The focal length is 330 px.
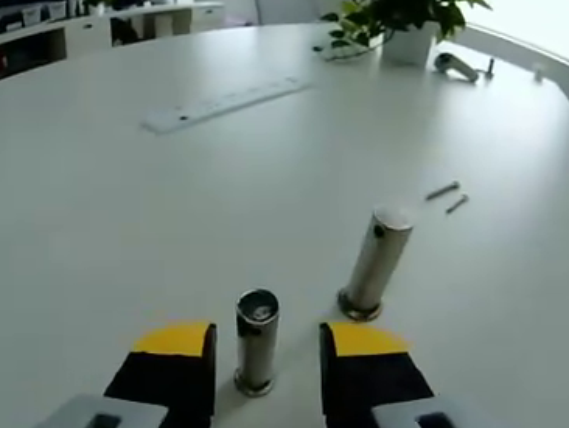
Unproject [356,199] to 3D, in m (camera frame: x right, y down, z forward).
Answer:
(0.058, -0.011, 0.259)

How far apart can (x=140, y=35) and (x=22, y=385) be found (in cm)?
408.9

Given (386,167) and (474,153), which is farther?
(474,153)

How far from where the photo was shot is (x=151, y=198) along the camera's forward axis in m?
0.239

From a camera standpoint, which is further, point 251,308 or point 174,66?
point 174,66

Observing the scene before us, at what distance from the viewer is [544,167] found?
0.351m

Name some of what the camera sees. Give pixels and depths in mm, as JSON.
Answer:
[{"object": "pin", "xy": [254, 341], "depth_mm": 104}]

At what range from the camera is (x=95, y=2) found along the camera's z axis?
2.140 meters

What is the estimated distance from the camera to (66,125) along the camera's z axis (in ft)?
1.095

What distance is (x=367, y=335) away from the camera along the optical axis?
10.0 cm

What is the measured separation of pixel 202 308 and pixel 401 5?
31.06 inches

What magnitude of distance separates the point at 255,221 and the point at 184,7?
3106mm

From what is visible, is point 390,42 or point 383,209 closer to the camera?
point 383,209

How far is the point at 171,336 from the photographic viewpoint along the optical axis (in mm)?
93

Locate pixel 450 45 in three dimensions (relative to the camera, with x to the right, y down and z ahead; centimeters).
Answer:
(84.2, -80.3, 134.0)

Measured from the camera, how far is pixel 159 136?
321 mm

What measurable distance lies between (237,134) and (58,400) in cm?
28.9

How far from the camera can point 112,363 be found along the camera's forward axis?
134 mm
